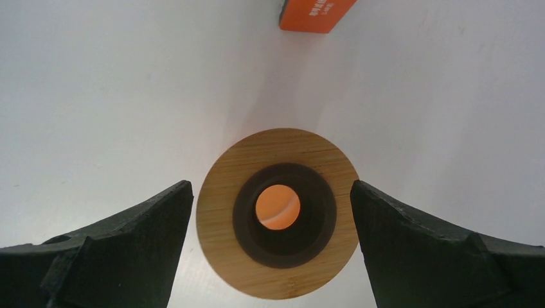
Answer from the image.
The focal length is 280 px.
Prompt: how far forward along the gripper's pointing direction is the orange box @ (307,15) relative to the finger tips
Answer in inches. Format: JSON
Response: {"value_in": 7.0}

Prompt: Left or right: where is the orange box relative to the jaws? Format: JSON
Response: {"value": "right"}

